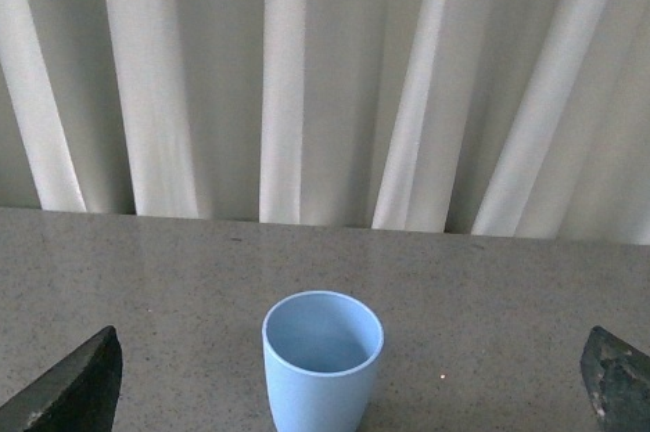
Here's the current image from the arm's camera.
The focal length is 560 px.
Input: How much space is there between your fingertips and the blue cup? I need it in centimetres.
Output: My estimate: 30.7 centimeters.
